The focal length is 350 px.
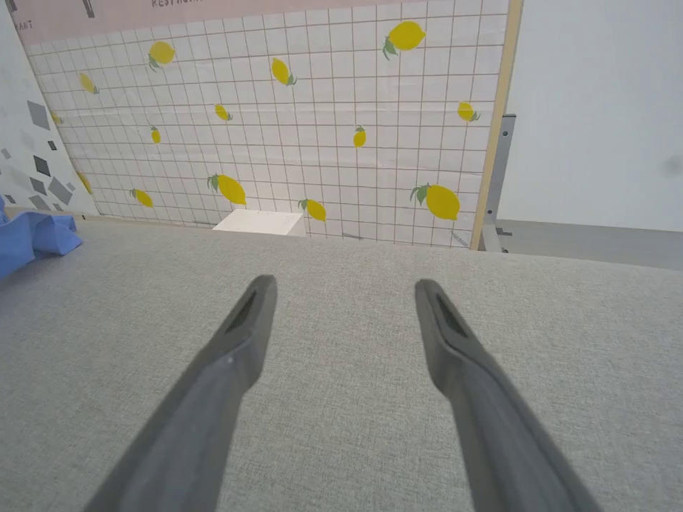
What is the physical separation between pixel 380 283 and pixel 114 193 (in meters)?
1.16

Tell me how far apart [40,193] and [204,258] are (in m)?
1.31

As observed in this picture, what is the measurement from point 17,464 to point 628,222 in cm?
124.2

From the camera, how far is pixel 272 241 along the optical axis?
0.42 m

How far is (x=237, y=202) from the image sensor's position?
1022 millimetres

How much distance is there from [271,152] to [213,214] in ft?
1.00

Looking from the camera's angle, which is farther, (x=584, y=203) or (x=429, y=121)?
(x=584, y=203)

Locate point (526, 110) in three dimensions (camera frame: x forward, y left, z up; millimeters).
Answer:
(867, -455, 359)

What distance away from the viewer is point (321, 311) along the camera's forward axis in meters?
0.30

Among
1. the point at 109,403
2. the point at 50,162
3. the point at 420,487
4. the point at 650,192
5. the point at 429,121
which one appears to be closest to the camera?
the point at 420,487

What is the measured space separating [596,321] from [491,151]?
0.57 m

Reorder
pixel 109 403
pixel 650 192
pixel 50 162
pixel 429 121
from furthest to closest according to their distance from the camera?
pixel 50 162, pixel 650 192, pixel 429 121, pixel 109 403

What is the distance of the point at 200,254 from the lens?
0.40 m

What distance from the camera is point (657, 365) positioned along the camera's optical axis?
235 mm

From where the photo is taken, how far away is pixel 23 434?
0.21 metres

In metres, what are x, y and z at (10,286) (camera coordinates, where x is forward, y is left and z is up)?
(0.356, 0.355, -0.033)

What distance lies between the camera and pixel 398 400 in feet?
0.73

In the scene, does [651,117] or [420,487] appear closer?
[420,487]

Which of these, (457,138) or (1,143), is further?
(1,143)

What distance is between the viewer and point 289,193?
95.7 cm

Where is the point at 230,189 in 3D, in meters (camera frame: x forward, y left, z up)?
(1.006, 0.320, 0.192)

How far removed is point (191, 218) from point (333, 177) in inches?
20.28

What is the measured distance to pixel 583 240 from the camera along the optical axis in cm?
97.7
